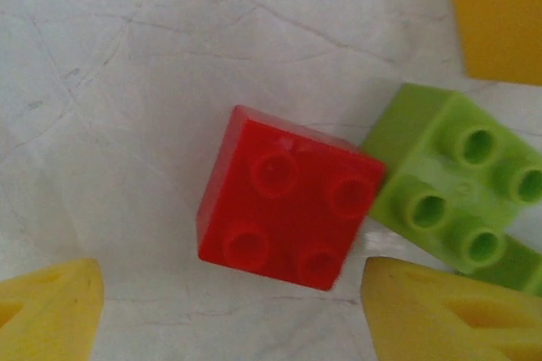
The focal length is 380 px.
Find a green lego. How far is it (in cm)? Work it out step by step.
Position in the image: (461, 177)
Endpoints: (406, 238), (490, 114)
Size in the image = sqrt((490 - 406)^2 + (238 - 114)^2) = 150 px
Actual size ≈ 3.1 cm
Distance from the camera = focal length * actual size / size in the image = 380 * 3.1 / 150 = 7.9 cm
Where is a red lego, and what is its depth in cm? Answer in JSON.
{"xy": [290, 193], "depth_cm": 7.5}
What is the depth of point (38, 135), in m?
0.088
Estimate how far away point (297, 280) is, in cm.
8.2
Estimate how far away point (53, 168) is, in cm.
9.0
